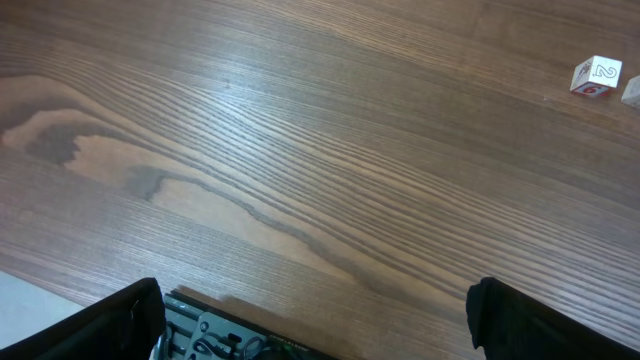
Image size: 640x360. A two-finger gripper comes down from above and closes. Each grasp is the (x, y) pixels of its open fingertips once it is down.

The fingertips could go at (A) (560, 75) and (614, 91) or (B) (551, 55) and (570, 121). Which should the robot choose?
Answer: A

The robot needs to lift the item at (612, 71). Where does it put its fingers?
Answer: [[574, 49], [599, 113]]

